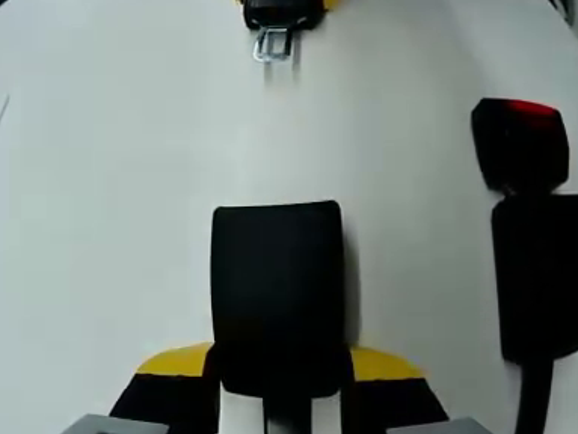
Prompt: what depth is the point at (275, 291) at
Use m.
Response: 0.107

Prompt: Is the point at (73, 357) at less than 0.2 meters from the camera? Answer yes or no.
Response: yes

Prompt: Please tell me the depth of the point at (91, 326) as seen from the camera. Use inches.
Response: 5.6

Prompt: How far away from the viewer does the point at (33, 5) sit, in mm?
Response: 273

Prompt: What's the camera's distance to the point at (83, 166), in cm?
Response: 17.0

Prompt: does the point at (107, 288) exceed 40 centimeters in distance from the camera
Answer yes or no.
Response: no

